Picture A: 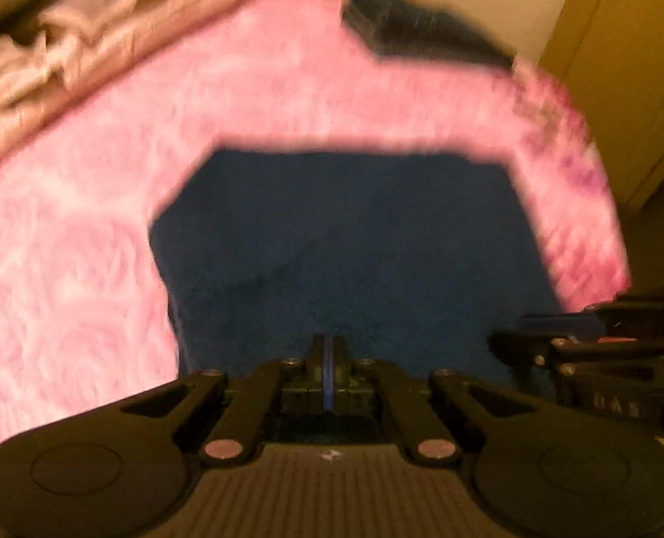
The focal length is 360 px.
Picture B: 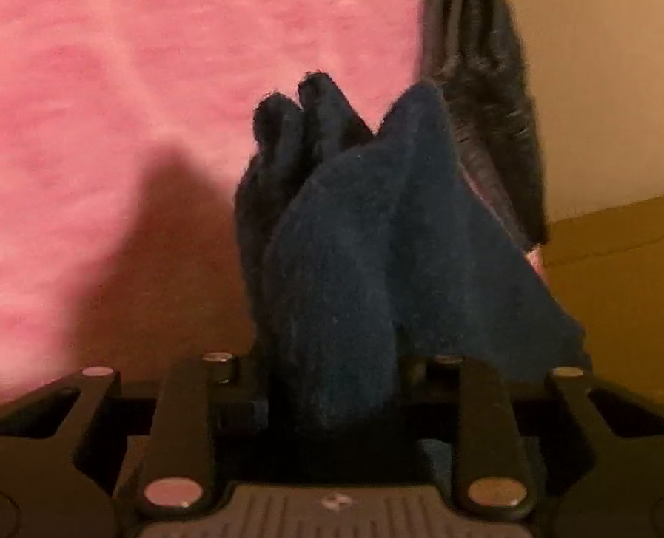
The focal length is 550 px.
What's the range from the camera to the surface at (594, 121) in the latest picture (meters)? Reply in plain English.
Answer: Looks like 1.493 m.
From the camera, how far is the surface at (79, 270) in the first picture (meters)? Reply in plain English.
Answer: Somewhere near 0.248 m.
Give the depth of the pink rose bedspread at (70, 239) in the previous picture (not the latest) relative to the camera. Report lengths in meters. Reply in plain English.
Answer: About 0.261 m.
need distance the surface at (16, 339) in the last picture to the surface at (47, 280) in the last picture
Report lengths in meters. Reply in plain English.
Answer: That's roughly 0.025 m.
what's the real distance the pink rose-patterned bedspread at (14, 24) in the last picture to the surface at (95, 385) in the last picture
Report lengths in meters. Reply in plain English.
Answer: Roughly 0.161 m in a straight line.
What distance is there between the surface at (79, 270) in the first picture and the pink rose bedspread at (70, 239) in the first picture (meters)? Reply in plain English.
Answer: That's roughly 0.039 m.
